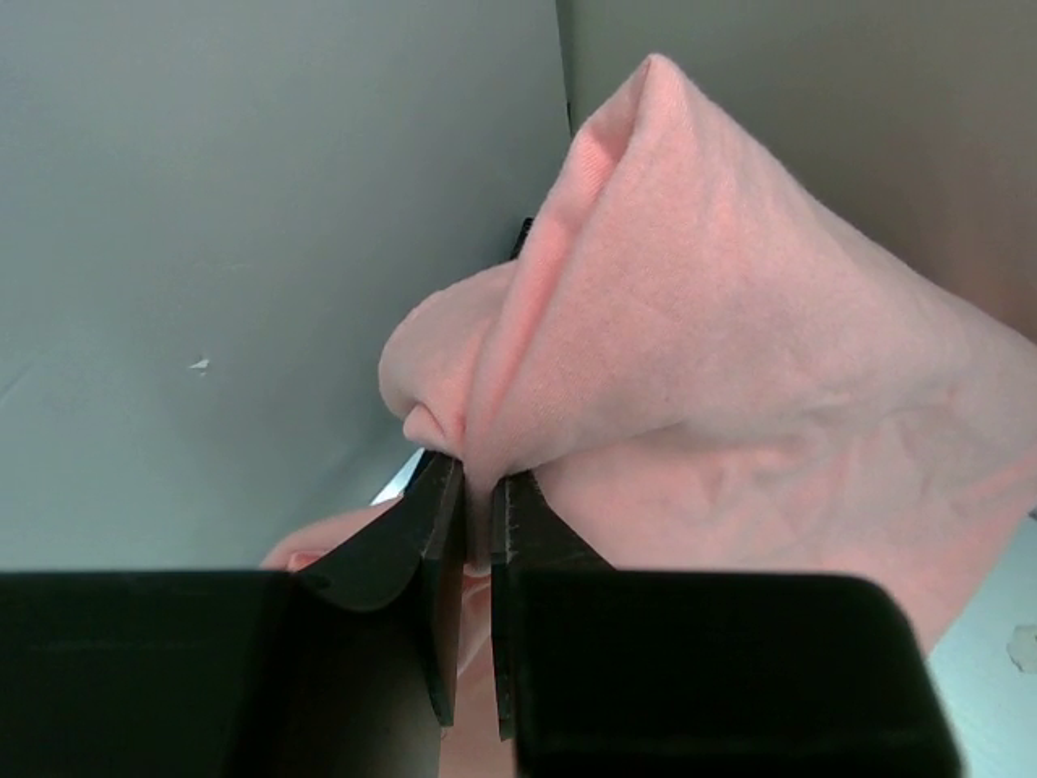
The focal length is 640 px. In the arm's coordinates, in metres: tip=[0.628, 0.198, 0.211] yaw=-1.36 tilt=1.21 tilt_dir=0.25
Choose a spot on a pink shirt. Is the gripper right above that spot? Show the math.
Pink shirt: at (729, 357)
Spot straight below the gripper: (483, 466)
Gap right in the image ≈ 0.057 m
Gap up in the image ≈ 0.023 m
Image right, in the arm's axes = (cos(yaw), sin(yaw)) = (cos(-1.36), sin(-1.36)) = (0.209, -0.978)
Image up, in the arm's axes = (-sin(yaw), cos(yaw)) = (0.978, 0.209)
Move = gap right × image right + gap up × image up = 0.057 × (0.209, -0.978) + 0.023 × (0.978, 0.209) = (0.034, -0.051) m
New position = tip + move = (0.628, 0.198) + (0.034, -0.051) = (0.662, 0.147) m
Distance to move = √(0.034² + (-0.051)²) = 0.061 m
Lined up (within 0.02 m)? 0.061 ≥ 0.02, so no
